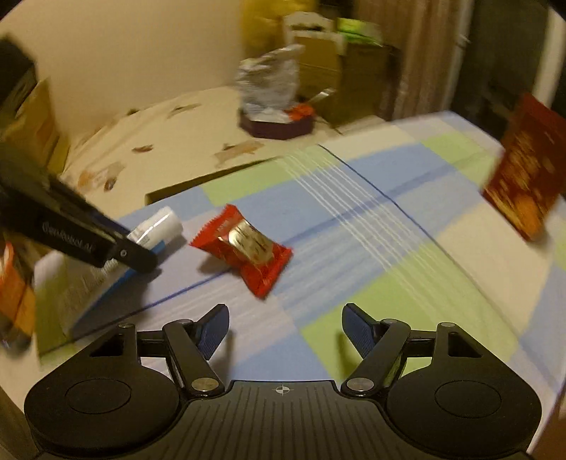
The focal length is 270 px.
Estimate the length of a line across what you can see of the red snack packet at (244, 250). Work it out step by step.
Real size ≈ 6.8 cm
Opposite edges: (208, 222), (277, 276)
Size in pixels = √((277 - 208)² + (276 - 222)²) = 88 px
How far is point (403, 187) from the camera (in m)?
0.293
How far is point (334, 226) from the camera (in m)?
0.249
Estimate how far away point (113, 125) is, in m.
1.089
